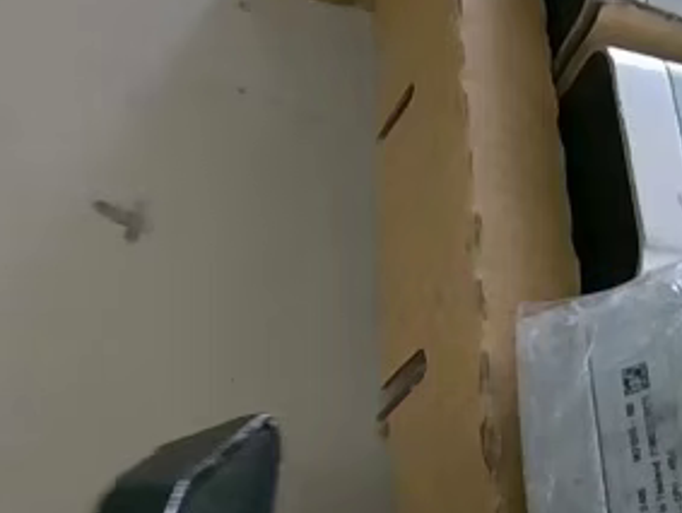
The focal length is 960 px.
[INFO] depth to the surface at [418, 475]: 127 mm
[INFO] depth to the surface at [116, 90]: 163 mm
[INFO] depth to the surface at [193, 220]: 154 mm
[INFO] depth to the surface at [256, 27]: 179 mm
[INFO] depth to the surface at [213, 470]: 87 mm
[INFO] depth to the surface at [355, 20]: 187 mm
